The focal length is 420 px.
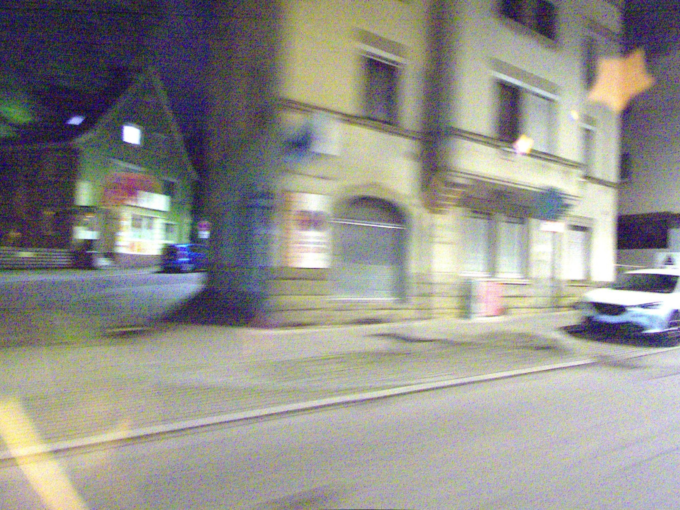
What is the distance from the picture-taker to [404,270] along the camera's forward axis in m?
10.2

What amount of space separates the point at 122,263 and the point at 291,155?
21427 mm

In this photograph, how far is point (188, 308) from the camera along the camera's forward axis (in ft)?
34.8

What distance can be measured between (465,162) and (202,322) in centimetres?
686

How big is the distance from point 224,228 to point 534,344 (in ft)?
31.2

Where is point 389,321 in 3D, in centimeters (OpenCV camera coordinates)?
(115, 148, 963)

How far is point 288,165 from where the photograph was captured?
8.67 metres

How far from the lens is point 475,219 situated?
37.5 feet

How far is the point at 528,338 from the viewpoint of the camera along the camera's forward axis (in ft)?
26.2

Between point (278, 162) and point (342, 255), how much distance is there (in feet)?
8.01

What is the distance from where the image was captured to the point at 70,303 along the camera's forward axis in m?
10.4

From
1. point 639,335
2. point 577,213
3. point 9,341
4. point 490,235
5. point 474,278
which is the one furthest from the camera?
point 577,213

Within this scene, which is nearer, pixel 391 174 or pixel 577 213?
pixel 391 174

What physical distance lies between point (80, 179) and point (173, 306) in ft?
60.9

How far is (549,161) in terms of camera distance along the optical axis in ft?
37.2

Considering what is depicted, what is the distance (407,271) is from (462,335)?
2429mm

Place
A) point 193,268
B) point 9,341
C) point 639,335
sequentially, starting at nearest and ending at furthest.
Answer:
1. point 9,341
2. point 639,335
3. point 193,268

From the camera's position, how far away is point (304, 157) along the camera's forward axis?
310 inches

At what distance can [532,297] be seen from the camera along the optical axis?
1209 cm

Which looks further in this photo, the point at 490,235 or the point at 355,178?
the point at 490,235

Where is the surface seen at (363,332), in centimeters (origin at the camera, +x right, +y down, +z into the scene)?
(47, 146, 818)

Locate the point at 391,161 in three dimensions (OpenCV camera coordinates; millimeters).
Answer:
(1237, -2142, 9925)

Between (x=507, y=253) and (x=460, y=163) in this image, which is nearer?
(x=460, y=163)
